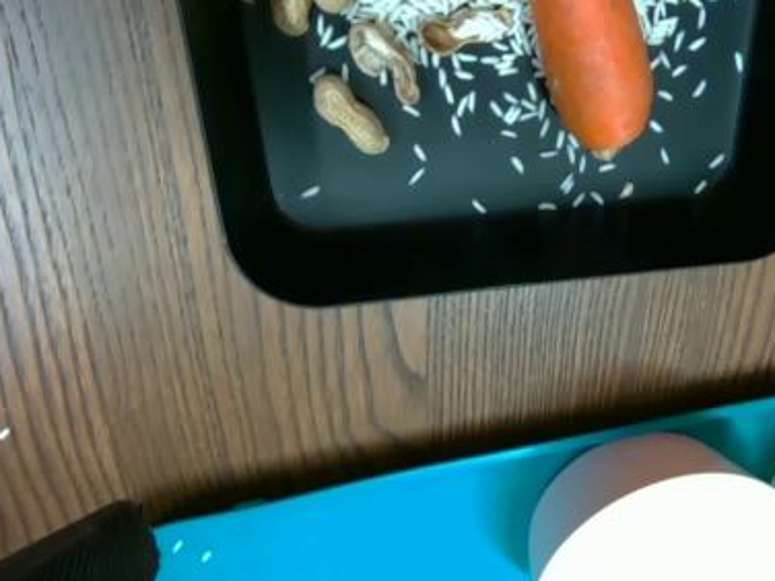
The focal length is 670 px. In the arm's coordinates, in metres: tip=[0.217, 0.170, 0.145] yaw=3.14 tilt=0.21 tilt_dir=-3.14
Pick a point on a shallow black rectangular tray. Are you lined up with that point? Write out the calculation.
Shallow black rectangular tray: pixel (396, 240)
Spot straight below the gripper: (378, 211)
Gap right in the image ≈ 0.005 m
Gap up in the image ≈ -0.010 m
Image right, in the arm's axes = (cos(yaw), sin(yaw)) = (cos(3.14), sin(3.14)) = (-1.000, 0.002)
Image up, in the arm's axes = (-sin(yaw), cos(yaw)) = (-0.002, -1.000)
Move = gap right × image right + gap up × image up = 0.005 × (-1.000, 0.002) + (-0.010) × (-0.002, -1.000) = (-0.005, 0.010) m
New position = tip + move = (0.217, 0.170) + (-0.005, 0.010) = (0.212, 0.180) m
Length of the move = √((-0.005)² + 0.010²) = 0.011 m
Lined up (within 0.02 m)? 0.011 < 0.02, so yes
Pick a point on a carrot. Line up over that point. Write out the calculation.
Carrot: pixel (588, 25)
Spot straight below the gripper: (378, 211)
Gap right in the image ≈ 0.059 m
Gap up in the image ≈ 0.060 m
Image right, in the arm's axes = (cos(yaw), sin(yaw)) = (cos(3.14), sin(3.14)) = (-1.000, 0.002)
Image up, in the arm's axes = (-sin(yaw), cos(yaw)) = (-0.002, -1.000)
Move = gap right × image right + gap up × image up = 0.059 × (-1.000, 0.002) + 0.060 × (-0.002, -1.000) = (-0.059, -0.060) m
New position = tip + move = (0.217, 0.170) + (-0.059, -0.060) = (0.158, 0.110) m
Length of the move = √((-0.059)² + (-0.060)²) = 0.084 m
Lined up before the move (within 0.02 m)? 0.084 ≥ 0.02, so no
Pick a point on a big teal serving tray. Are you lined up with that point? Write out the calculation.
Big teal serving tray: pixel (359, 575)
Spot straight below the gripper: (378, 211)
Gap right in the image ≈ -0.019 m
Gap up in the image ≈ -0.171 m
Image right, in the arm's axes = (cos(yaw), sin(yaw)) = (cos(3.14), sin(3.14)) = (-1.000, 0.002)
Image up, in the arm's axes = (-sin(yaw), cos(yaw)) = (-0.002, -1.000)
Move = gap right × image right + gap up × image up = -0.019 × (-1.000, 0.002) + (-0.171) × (-0.002, -1.000) = (0.019, 0.171) m
New position = tip + move = (0.217, 0.170) + (0.019, 0.171) = (0.236, 0.341) m
Length of the move = √(0.019² + 0.171²) = 0.172 m
Lined up (within 0.02 m)? 0.172 ≥ 0.02, so no
